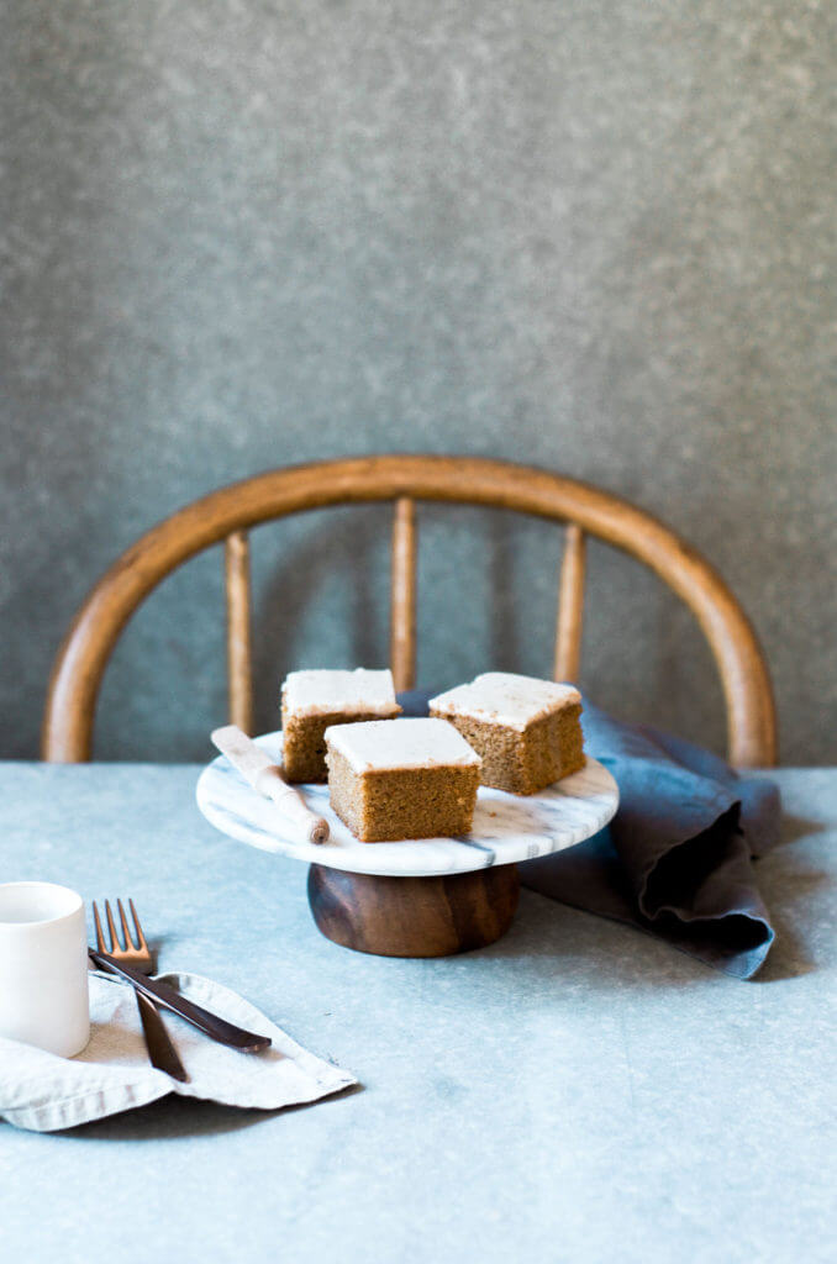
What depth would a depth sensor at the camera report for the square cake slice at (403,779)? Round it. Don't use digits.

Ninety-three centimetres.

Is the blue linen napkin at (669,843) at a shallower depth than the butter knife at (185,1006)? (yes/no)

No.

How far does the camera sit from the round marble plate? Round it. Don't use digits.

Ninety-one centimetres.

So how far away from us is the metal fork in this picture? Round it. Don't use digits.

Ninety-five centimetres.

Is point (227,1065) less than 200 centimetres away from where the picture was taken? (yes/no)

Yes.

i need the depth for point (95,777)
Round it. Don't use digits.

One hundred twenty-five centimetres.

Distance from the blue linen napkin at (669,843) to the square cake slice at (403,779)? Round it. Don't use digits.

Twenty centimetres.

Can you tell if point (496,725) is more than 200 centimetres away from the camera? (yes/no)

No.

